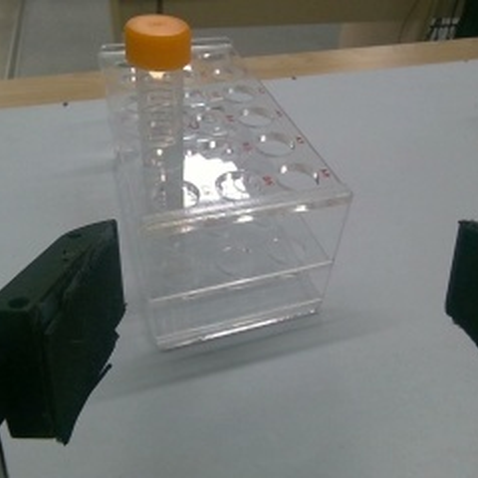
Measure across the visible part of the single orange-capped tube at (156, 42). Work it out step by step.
Actual size ≈ 2.0 cm
Opposite edges: (126, 42), (190, 42)
Size in pixels = 190 − 126 = 64 px
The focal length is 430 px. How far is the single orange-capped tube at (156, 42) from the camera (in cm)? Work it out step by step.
Depth = focal length × actual size / size in pixels = 430 × 2.0 / 64 = 13.4 cm
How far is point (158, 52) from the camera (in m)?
0.13
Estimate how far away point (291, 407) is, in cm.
17.5
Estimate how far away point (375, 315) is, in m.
0.21
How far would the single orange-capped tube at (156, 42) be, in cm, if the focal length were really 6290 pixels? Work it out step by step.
Depth = focal length × actual size / size in pixels = 6290 × 2.0 / 64 = 196.6 cm
